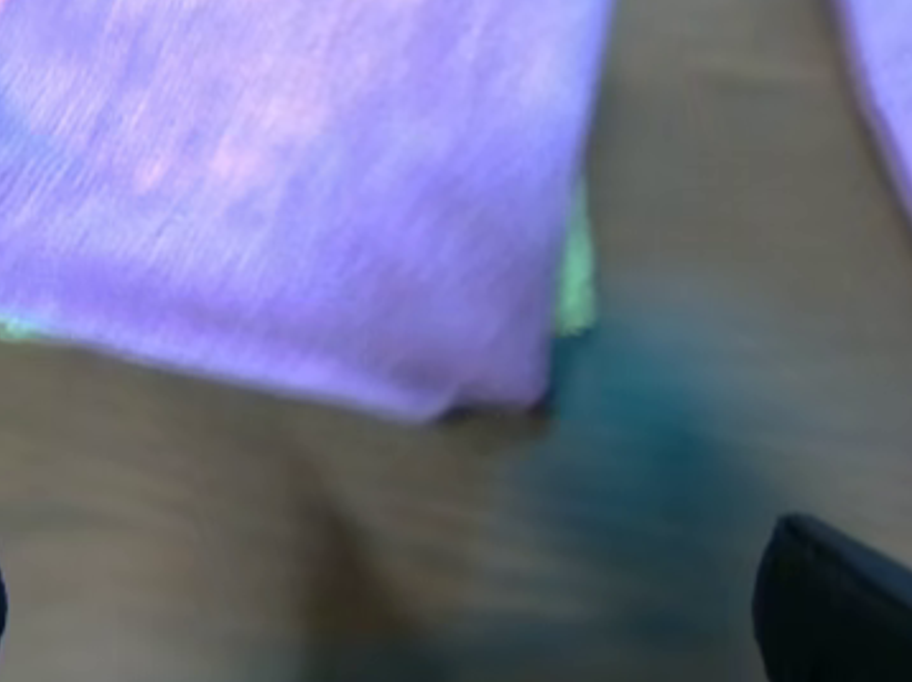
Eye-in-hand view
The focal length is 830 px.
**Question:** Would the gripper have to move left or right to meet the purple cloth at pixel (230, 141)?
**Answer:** Pretty sure it's left.

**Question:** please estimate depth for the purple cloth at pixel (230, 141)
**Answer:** It's about 18.0 centimeters away.

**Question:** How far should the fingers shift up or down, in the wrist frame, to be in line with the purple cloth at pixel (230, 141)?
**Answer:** Approximately 1.8 centimeters up.

